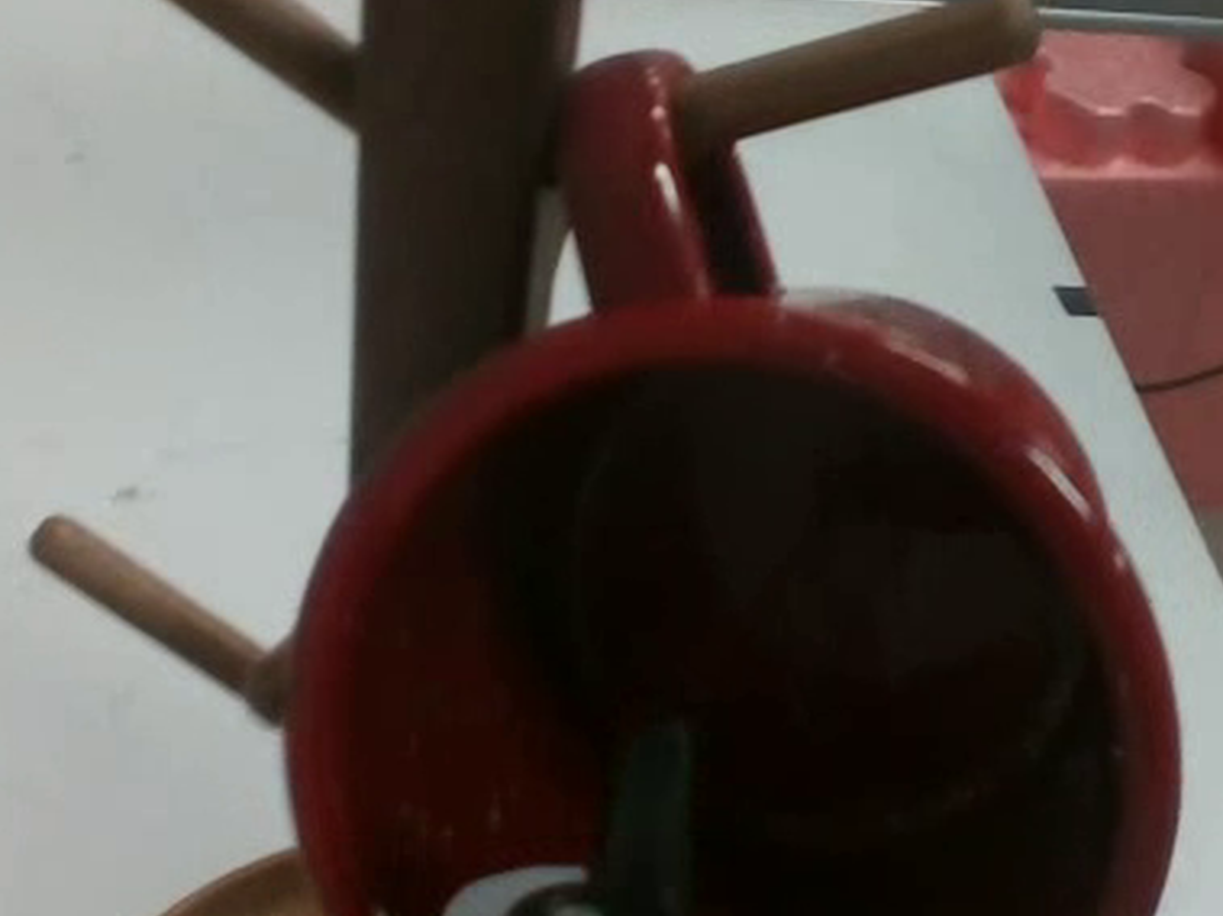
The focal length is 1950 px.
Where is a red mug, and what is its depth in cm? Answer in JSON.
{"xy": [734, 504], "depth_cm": 27.6}
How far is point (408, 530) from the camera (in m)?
0.213
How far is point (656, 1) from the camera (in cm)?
81.8
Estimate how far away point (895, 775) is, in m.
0.276
